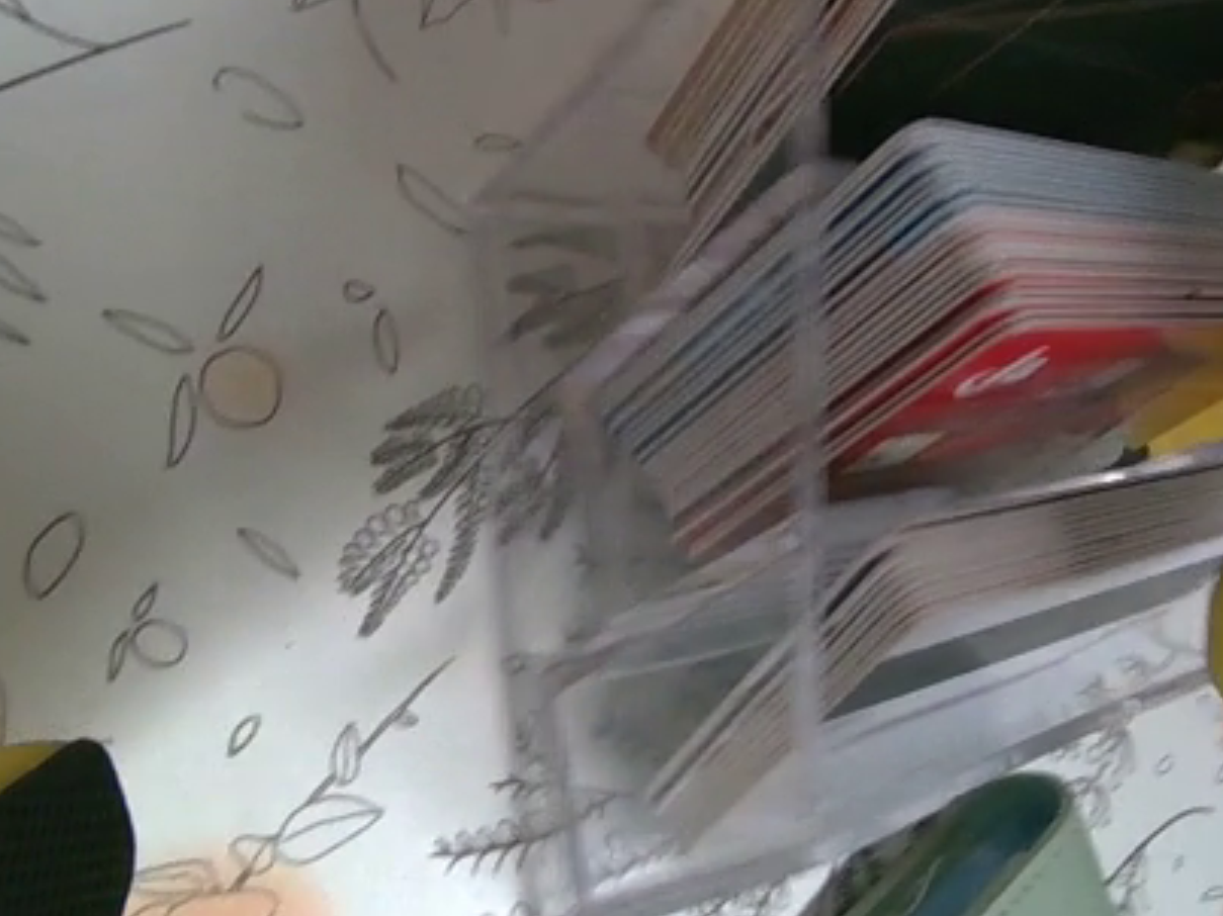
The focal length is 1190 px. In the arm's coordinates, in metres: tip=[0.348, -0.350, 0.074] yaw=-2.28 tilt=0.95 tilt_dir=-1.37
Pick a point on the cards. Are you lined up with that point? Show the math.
Cards: at (996, 344)
Going straight down, the gripper lands at: (377, 755)
Offset right in the picture ≈ 0.025 m
Offset up in the picture ≈ 0.039 m
Picture right, in the arm's axes = (cos(yaw), sin(yaw)) = (cos(-2.28), sin(-2.28)) = (-0.651, -0.759)
Picture up, in the arm's axes = (-sin(yaw), cos(yaw)) = (0.759, -0.651)
Move = offset right * picture right + offset up * picture up = 0.025 * (-0.651, -0.759) + 0.039 * (0.759, -0.651) = (0.013, -0.044) m
Target = tip + move = (0.348, -0.350) + (0.013, -0.044) = (0.361, -0.394) m
Distance to move = sqrt(0.013^2 + (-0.044)^2) = 0.046 m
Lined up (within 0.02 m)? 0.046 >= 0.02, so no
